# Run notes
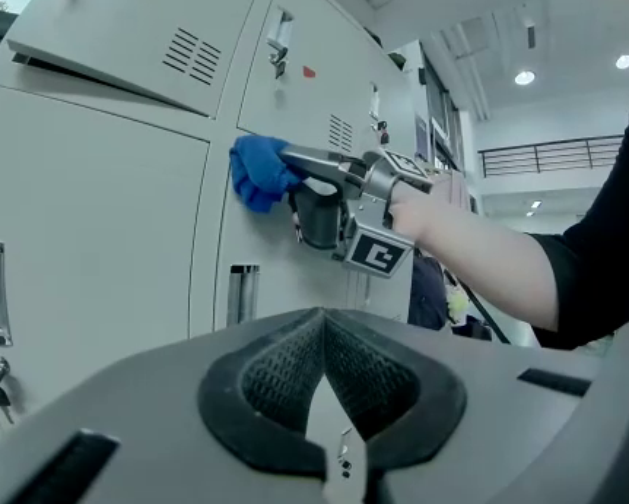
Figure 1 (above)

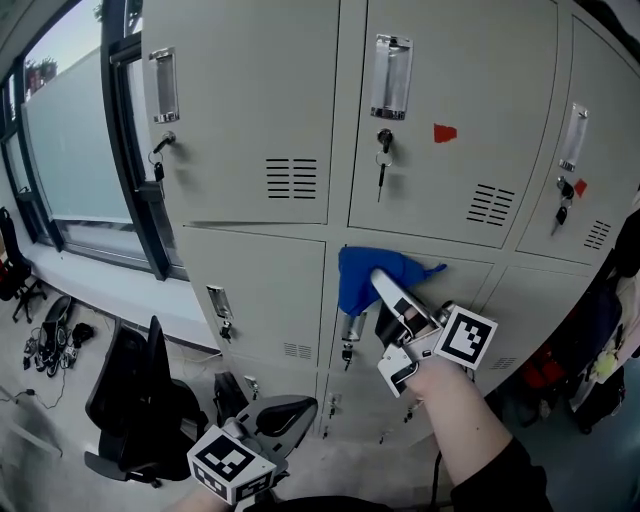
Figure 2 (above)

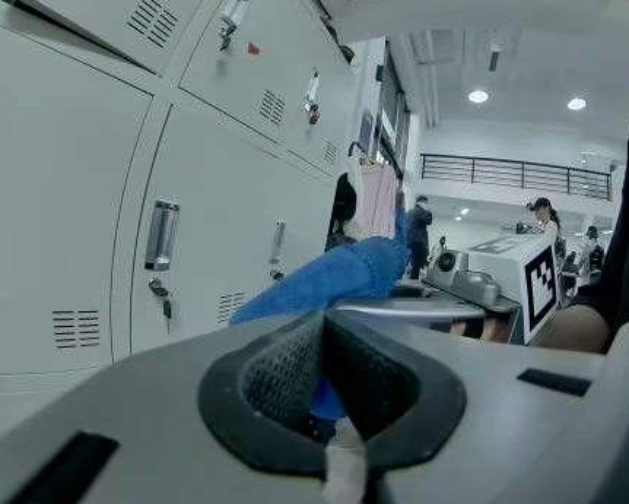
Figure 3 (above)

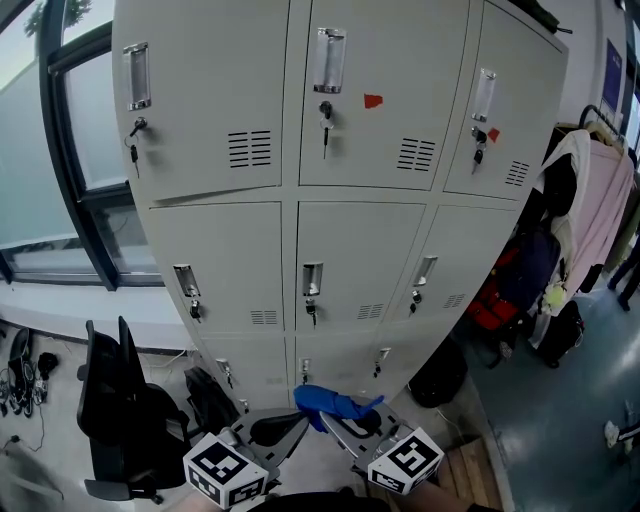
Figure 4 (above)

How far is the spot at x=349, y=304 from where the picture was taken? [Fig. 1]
roughly 45.7 cm
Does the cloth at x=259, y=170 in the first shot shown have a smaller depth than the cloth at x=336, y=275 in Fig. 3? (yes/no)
no
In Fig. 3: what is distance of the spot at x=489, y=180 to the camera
roughly 444.3 cm
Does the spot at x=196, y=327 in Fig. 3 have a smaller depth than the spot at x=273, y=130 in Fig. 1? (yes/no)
no
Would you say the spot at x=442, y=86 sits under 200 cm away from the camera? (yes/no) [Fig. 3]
no
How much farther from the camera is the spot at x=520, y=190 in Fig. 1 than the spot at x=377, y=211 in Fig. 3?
241.2 cm
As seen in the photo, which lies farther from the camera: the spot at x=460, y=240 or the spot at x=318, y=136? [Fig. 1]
the spot at x=318, y=136
